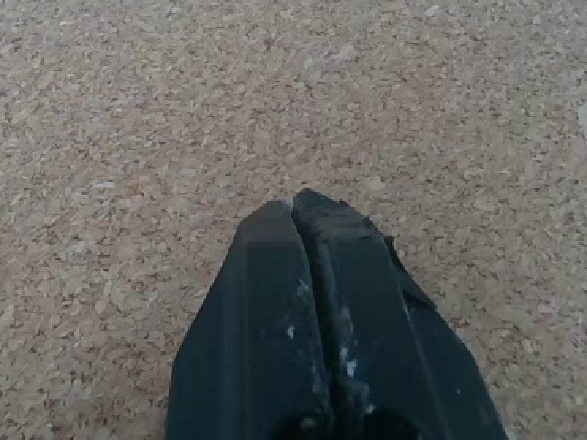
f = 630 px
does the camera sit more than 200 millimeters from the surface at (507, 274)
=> No.
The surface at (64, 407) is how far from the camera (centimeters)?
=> 9.3 centimeters.
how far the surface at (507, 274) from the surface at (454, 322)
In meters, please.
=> 0.013 meters.
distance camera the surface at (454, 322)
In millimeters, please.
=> 101 millimeters.
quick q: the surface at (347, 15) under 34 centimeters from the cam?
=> Yes.
